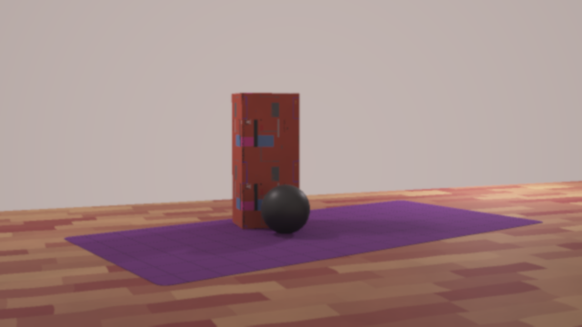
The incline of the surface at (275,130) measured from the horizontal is 90°.
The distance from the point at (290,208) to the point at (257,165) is 8.3 centimetres.
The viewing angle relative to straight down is 85°.
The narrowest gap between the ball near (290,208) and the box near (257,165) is 1.3 centimetres.
